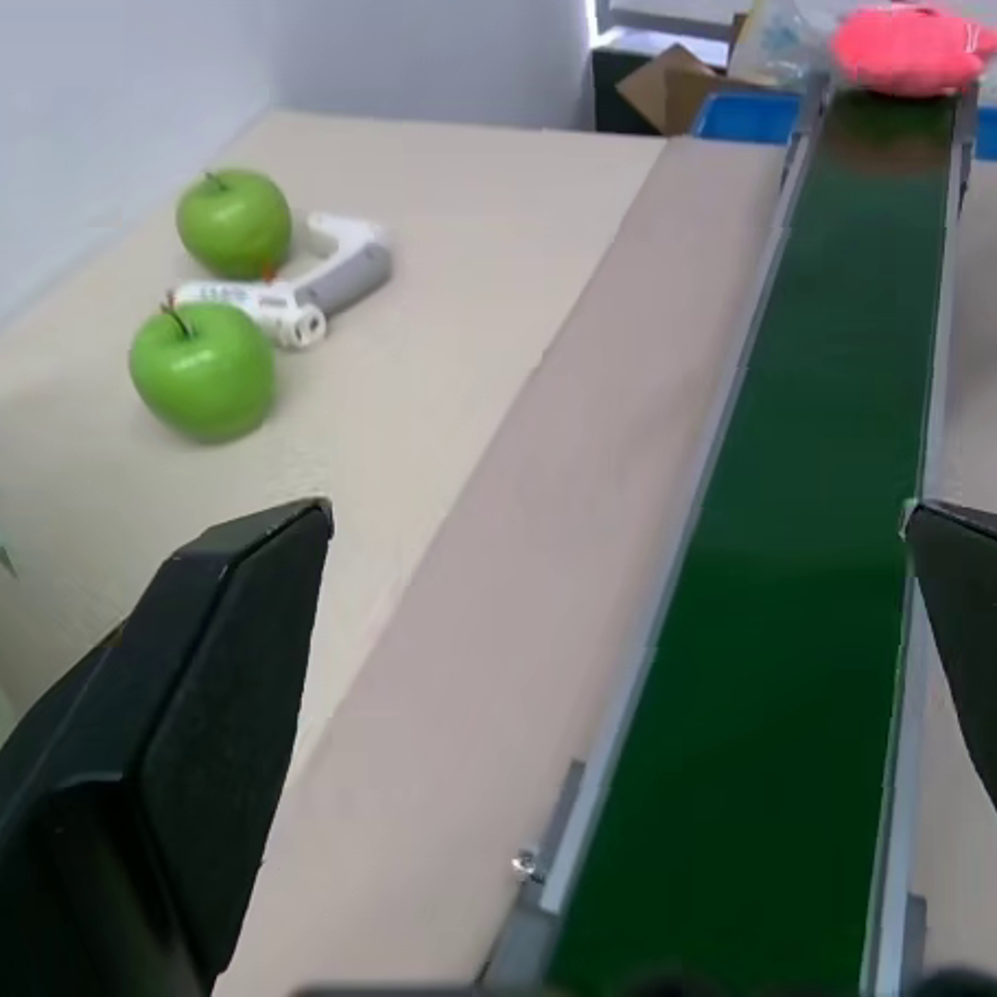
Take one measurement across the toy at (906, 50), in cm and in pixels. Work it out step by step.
Real size ≈ 9.8 cm
Edges: (832, 43), (988, 58)
Size in pixels = √((988 - 832)² + (58 - 43)²) = 157 px
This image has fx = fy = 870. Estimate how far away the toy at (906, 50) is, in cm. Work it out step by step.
Depth = focal length · real size / size in pixels = 870 · 9.8 / 157 = 54.3 cm
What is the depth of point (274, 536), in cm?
8.6
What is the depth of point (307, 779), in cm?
33.1
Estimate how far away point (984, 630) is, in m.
0.087
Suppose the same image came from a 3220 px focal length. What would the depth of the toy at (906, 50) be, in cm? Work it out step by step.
Depth = focal length · real size / size in pixels = 3220 · 9.8 / 157 = 201.0 cm
